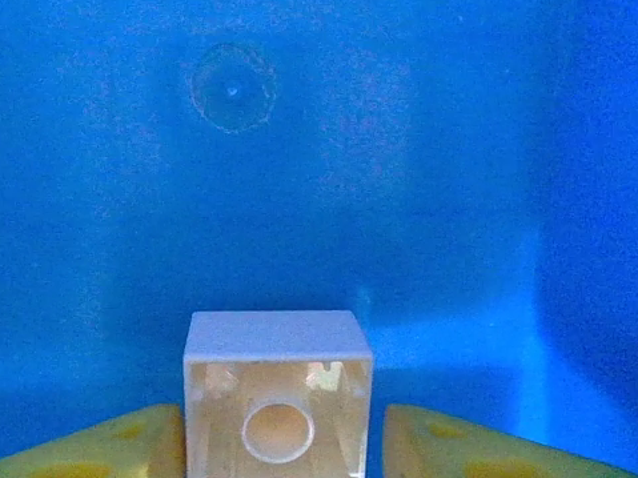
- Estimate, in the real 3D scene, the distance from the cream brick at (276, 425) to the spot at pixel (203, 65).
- That's roughly 65 mm.
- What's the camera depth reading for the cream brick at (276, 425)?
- The depth is 88 mm.
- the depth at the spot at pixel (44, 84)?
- Around 91 mm.
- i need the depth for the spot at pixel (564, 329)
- Looks like 112 mm.
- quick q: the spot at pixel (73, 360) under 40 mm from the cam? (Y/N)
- N
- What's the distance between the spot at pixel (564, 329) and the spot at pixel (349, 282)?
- Roughly 46 mm in a straight line.
